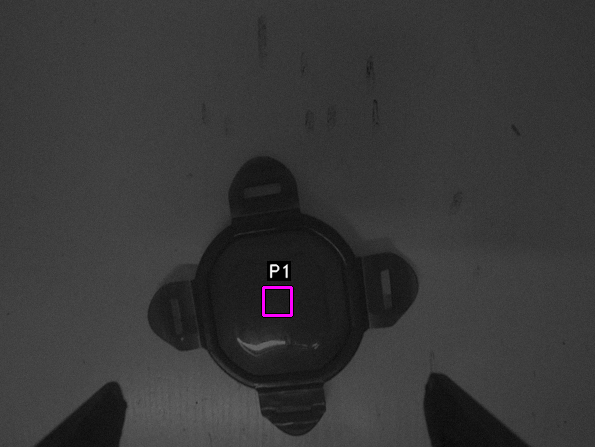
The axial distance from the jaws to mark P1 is 0.052 meters.
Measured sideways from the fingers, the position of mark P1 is 0.009 meters right.
